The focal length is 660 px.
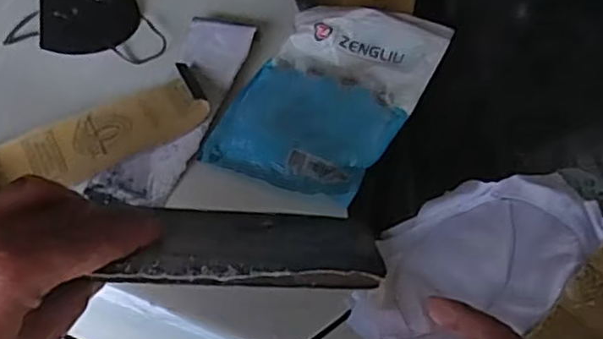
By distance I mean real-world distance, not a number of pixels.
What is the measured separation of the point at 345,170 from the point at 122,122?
0.777ft

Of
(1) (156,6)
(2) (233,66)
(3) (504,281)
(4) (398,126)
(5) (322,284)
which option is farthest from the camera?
(1) (156,6)

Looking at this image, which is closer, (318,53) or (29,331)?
(29,331)

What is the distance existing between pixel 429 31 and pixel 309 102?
0.465 ft

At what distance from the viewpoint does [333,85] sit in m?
0.63

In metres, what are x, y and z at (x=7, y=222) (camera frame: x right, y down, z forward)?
(-0.156, 0.028, 0.350)

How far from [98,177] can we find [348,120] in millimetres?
239

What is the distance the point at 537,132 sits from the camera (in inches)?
23.44

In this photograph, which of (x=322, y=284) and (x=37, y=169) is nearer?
(x=322, y=284)

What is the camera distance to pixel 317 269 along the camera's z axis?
372 millimetres

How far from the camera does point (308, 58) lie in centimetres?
65.5

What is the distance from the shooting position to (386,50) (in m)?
0.65

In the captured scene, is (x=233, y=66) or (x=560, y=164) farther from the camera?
(x=233, y=66)

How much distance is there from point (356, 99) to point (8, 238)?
1.178ft

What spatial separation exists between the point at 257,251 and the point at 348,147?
22.1 centimetres

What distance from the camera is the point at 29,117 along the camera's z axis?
0.77 meters

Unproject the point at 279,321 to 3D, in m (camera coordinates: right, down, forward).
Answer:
(-0.020, 0.135, 0.588)

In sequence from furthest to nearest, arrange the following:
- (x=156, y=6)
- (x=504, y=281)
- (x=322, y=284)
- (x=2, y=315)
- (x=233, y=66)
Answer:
(x=156, y=6)
(x=233, y=66)
(x=504, y=281)
(x=322, y=284)
(x=2, y=315)

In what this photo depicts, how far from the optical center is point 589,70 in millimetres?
610

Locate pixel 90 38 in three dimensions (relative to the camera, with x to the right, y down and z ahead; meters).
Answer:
(-0.235, -0.146, 0.730)

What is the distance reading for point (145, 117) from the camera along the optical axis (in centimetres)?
65.8

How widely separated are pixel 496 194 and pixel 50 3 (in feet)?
1.62

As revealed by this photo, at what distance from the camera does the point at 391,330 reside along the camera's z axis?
506mm
